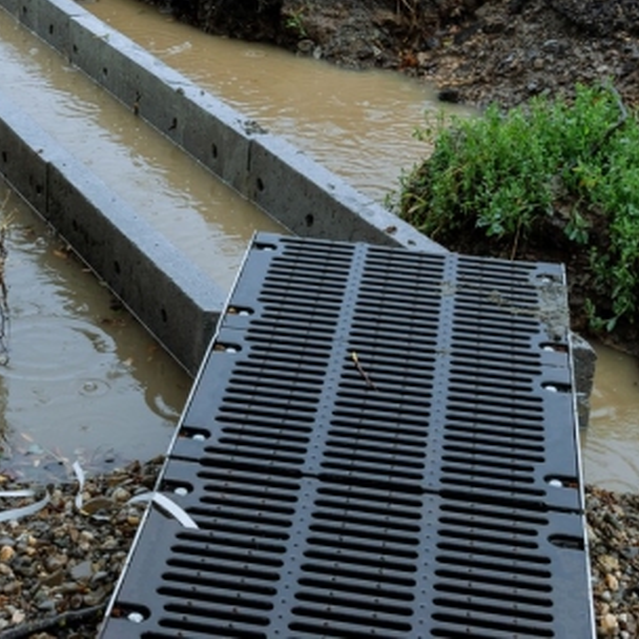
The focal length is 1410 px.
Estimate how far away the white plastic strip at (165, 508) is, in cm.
328.1
